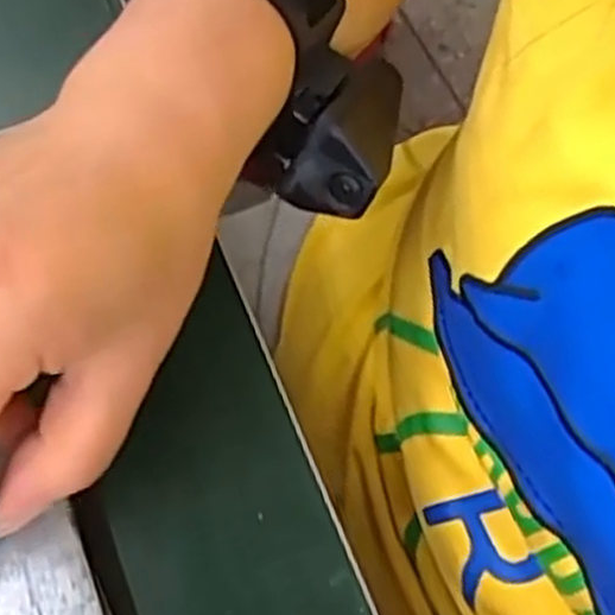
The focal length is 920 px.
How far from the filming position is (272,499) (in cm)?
27.2

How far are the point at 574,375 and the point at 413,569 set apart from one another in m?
0.13

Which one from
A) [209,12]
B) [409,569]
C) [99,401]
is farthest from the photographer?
[409,569]

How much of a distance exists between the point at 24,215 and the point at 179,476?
0.335 ft

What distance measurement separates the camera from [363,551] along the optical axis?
0.37 meters

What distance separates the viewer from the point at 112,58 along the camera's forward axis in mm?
248

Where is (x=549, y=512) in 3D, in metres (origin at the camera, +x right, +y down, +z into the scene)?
(0.066, 0.055, 0.276)

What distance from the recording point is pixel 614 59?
0.23m

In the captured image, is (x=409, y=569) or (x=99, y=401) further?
(x=409, y=569)

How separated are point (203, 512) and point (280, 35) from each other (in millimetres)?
139

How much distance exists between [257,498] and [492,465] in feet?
0.24

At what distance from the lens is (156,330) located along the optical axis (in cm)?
22.6

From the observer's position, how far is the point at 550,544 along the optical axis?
279 mm

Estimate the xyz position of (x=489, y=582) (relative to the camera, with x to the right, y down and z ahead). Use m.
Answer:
(0.055, 0.083, 0.308)

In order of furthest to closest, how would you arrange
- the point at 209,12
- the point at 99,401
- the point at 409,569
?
the point at 409,569 → the point at 209,12 → the point at 99,401

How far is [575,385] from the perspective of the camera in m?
0.26

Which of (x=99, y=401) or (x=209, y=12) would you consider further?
(x=209, y=12)

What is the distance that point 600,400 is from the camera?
25.3cm

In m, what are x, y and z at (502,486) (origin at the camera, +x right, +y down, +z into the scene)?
(0.057, 0.051, 0.291)

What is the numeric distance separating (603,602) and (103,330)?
0.502 feet

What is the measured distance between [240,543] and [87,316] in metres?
0.09

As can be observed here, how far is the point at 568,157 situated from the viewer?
24.9 cm
